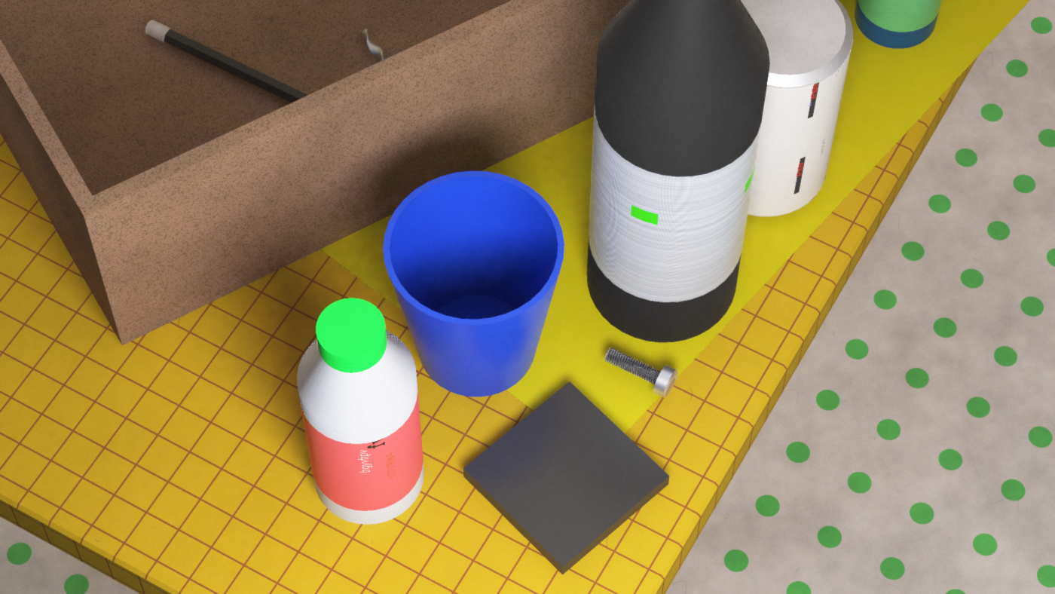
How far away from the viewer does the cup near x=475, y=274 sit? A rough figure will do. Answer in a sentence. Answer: In camera coordinates, the cup near x=475, y=274 has a depth of 118 cm.
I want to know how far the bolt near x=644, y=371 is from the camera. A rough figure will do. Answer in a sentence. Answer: Measured from the camera, the bolt near x=644, y=371 is 116 cm away.
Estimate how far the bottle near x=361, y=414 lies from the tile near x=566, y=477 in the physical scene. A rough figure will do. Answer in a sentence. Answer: Measured in 3D, the distance from the tile near x=566, y=477 to the bottle near x=361, y=414 is 13 cm.
